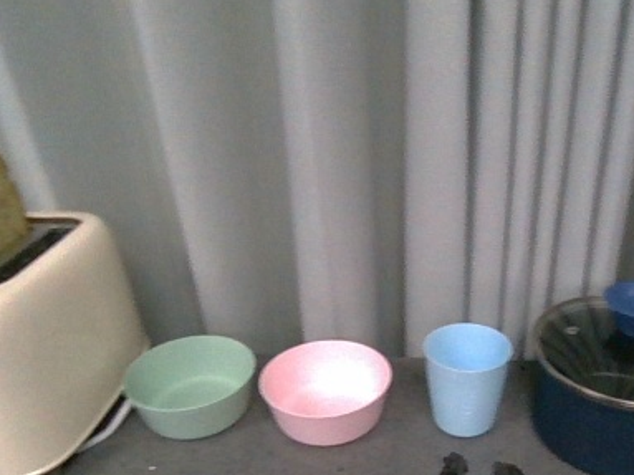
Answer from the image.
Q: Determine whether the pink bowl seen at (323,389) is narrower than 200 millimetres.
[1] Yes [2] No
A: 1
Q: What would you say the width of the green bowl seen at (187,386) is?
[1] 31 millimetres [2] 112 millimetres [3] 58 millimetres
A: 2
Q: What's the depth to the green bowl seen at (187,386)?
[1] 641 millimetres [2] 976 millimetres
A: 1
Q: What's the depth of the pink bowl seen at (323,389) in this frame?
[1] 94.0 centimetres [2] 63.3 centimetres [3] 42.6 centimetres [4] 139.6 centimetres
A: 2
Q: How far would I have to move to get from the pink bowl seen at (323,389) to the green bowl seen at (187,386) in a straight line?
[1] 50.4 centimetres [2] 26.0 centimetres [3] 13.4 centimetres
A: 3
